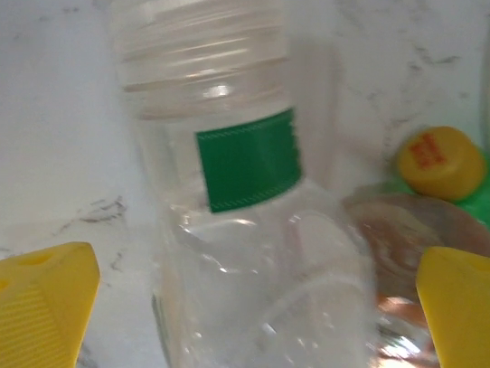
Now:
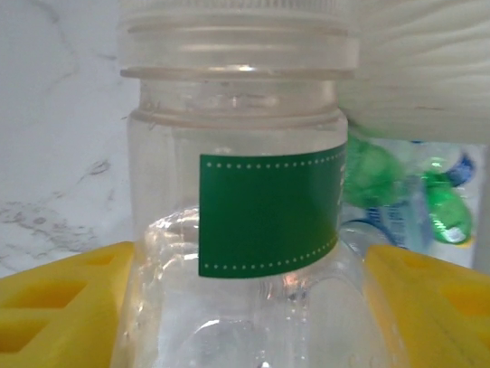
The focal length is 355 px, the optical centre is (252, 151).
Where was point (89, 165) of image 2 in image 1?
[83, 206]
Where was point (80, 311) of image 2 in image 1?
on the gripper
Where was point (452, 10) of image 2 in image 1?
out of view
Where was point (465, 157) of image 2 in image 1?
out of view
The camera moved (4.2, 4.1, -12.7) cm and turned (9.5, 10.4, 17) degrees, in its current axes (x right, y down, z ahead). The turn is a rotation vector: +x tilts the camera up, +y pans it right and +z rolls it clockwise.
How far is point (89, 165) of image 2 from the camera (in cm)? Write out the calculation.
Match in image 1: (83, 206)
Lens distortion: small
With the camera's turn undone = (83, 206) rotated by (-9.5, -10.4, -17) degrees = (22, 344)
Disparity in y = 344 - 165 = 179 px
Pixels from centre = 344 - 151 = 193 px
Depth = (focal length * move down - pixels from centre * move ahead) / disparity = (355 * 4.1 - 193 * (-12.7)) / 179 = (1455.5 - (-2451.1)) / 179 = 3906.6 / 179 = 21.8 cm
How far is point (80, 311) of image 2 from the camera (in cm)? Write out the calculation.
Match in image 1: it moves with the camera, so can't triangulate
Depth by eye: about 6.3 cm
